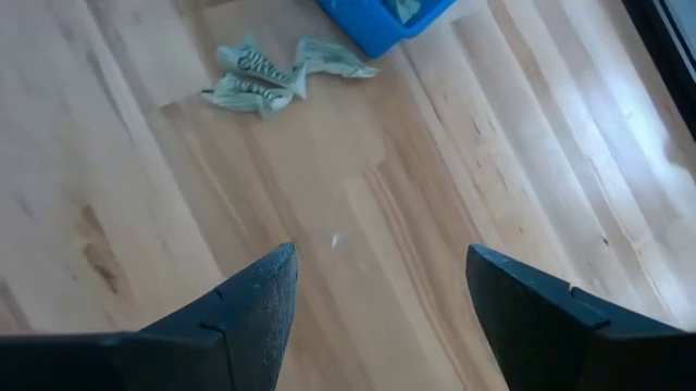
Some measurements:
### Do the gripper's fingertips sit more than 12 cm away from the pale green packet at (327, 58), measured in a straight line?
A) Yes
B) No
A

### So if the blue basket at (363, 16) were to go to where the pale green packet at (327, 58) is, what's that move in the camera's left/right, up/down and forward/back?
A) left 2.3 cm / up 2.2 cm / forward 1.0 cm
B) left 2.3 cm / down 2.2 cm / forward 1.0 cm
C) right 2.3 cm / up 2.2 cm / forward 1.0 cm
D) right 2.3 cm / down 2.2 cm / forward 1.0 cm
B

